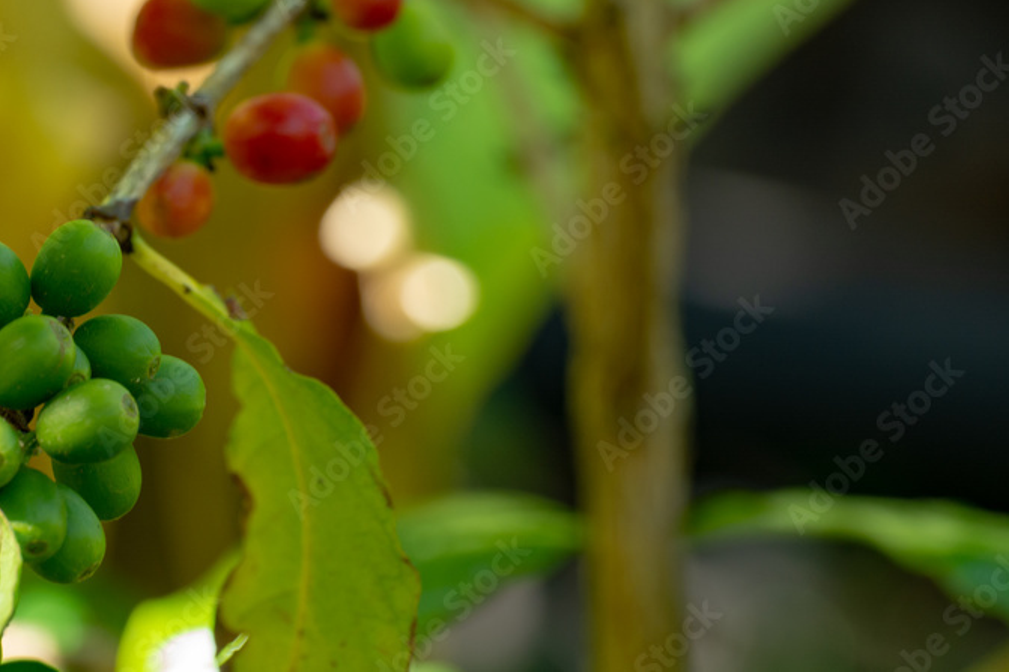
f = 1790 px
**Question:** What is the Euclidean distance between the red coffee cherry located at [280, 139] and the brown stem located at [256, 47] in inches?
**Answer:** 0.6 inches

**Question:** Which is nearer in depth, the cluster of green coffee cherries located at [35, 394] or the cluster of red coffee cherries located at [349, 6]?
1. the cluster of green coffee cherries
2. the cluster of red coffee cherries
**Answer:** 1. the cluster of green coffee cherries

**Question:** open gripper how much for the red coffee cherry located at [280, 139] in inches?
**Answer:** 0.5 inches

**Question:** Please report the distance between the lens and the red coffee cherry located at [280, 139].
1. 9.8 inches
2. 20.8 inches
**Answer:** 1. 9.8 inches

